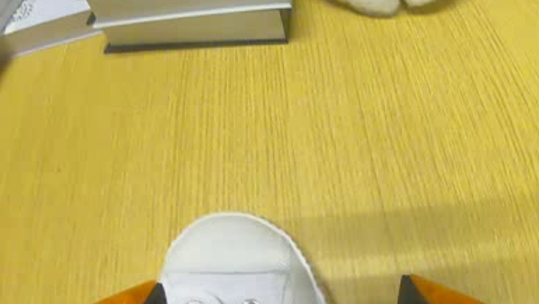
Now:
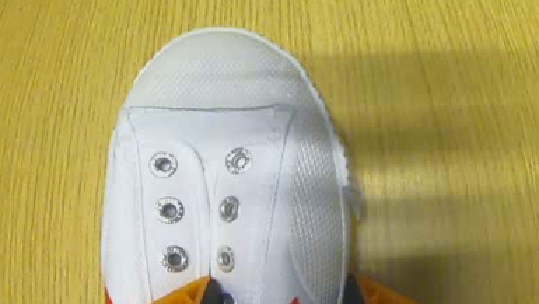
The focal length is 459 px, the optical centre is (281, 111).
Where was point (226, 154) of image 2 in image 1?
[240, 302]
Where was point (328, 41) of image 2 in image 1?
[313, 209]
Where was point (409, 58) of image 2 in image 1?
[377, 219]
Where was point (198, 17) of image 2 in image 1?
[210, 190]
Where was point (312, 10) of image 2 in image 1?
[301, 182]
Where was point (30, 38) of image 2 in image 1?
[71, 196]
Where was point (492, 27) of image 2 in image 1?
[444, 186]
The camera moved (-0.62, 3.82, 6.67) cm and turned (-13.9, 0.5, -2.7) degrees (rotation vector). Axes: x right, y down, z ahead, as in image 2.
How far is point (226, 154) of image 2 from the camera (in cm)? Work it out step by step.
Match in image 1: (240, 302)
Lens distortion: too large to triangulate
Depth by eye ≈ 14.6 cm
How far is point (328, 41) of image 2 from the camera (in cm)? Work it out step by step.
Match in image 1: (313, 209)
Lens distortion: too large to triangulate
Depth by eye ≈ 21.1 cm
